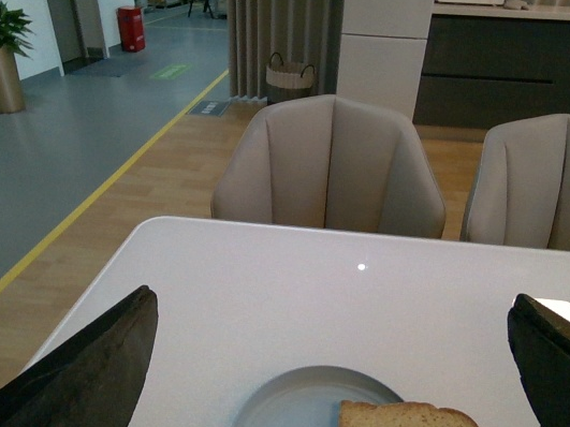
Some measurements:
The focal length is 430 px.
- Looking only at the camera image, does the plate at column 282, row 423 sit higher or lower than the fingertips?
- Lower.
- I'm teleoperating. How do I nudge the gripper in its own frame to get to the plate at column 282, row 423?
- Left by 1.7 cm / down by 34.1 cm / forward by 19.8 cm.
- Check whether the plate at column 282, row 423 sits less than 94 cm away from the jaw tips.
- Yes.
